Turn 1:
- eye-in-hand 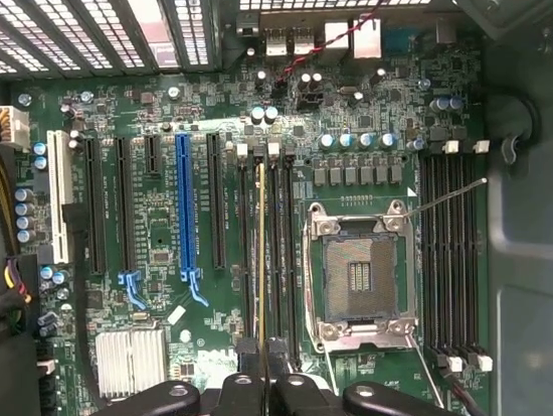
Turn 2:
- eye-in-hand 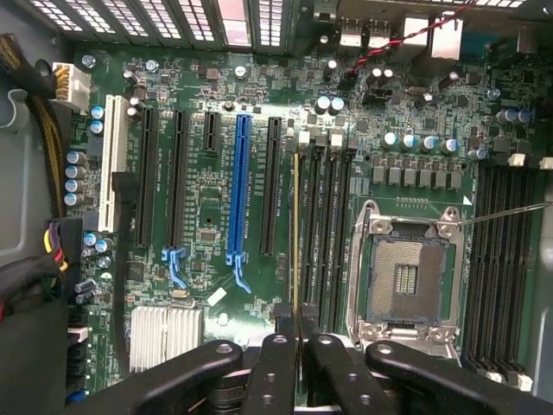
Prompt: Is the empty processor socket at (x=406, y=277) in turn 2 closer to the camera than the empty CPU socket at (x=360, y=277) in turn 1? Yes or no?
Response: Yes

